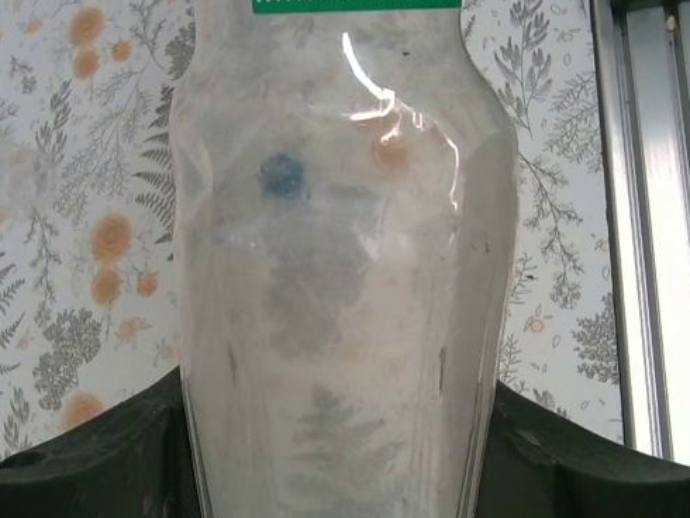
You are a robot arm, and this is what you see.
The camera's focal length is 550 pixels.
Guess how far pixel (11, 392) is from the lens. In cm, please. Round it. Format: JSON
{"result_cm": 44}
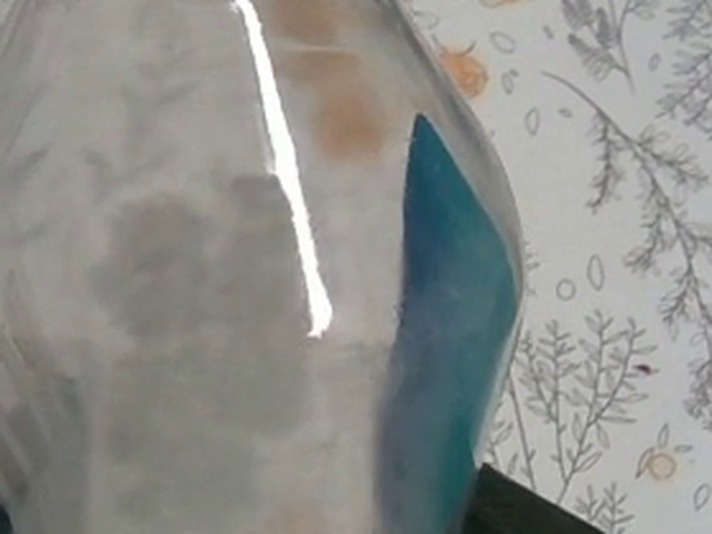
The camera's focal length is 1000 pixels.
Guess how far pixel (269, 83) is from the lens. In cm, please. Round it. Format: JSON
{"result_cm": 7}
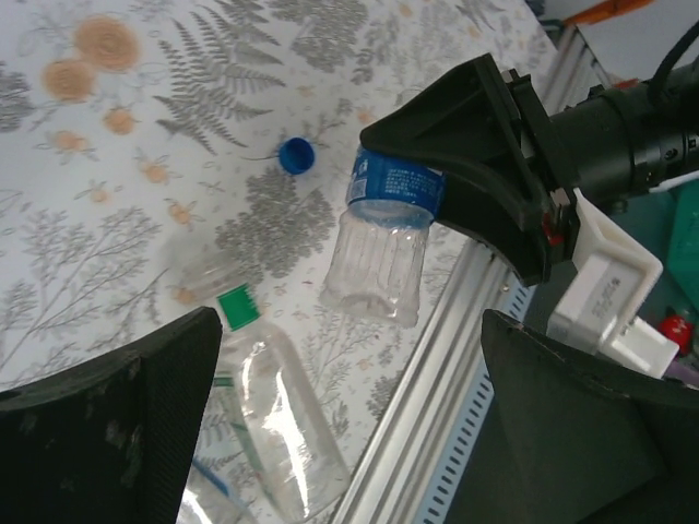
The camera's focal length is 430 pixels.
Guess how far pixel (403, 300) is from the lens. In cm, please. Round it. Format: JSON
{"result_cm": 26}
